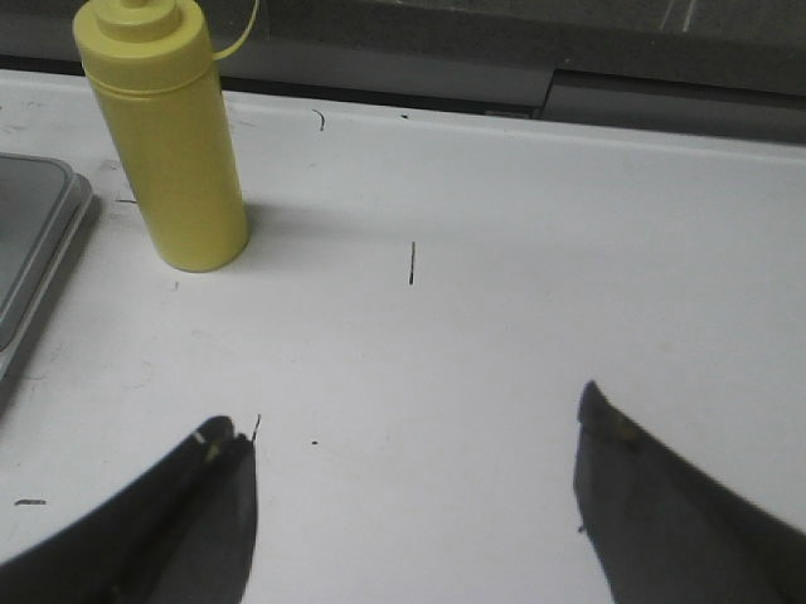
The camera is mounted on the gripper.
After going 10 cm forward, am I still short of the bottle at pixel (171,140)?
yes
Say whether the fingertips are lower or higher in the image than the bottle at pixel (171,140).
lower
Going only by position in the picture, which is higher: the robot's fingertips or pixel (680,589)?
the robot's fingertips
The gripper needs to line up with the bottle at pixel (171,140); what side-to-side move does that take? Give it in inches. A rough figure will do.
5 to the left
